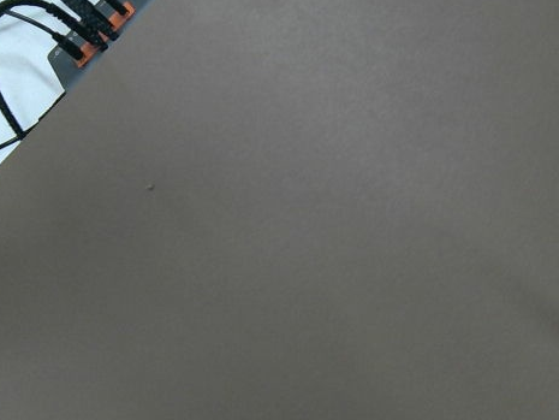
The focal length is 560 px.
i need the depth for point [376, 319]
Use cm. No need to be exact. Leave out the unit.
24
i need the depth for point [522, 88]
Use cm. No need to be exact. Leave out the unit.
24
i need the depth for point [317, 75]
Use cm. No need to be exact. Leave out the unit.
27
